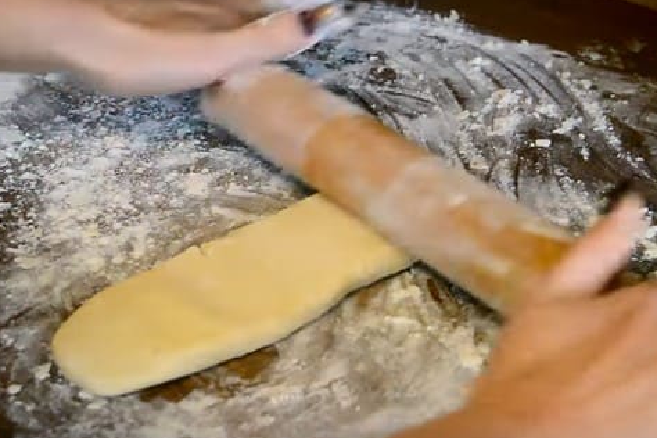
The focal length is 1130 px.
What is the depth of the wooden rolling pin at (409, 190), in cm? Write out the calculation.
Endpoints: (231, 78), (538, 277)
True size ≈ 30.9 cm
Size in the image = √((538 − 231)² + (277 − 78)²) = 366 px
Distance = focal length × true size / size in the image = 1130 × 30.9 / 366 = 95.4 cm
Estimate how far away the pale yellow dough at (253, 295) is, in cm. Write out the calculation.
Endpoints: (59, 369), (376, 233)
True size ≈ 27.0 cm
Size in the image = √((376 − 59)² + (369 − 233)²) = 345 px
Distance = focal length × true size / size in the image = 1130 × 27.0 / 345 = 88.4 cm
